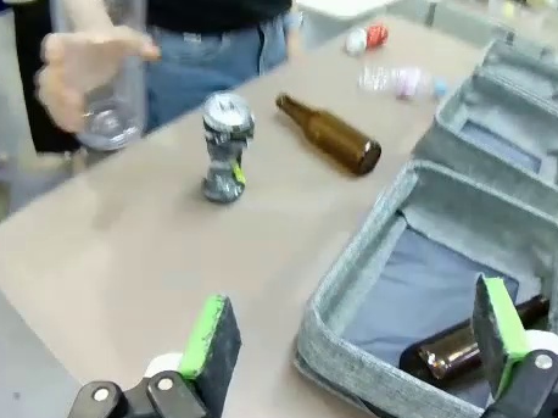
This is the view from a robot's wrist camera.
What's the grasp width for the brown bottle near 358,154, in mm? 50 mm wide.
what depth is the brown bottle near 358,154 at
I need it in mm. 594 mm.
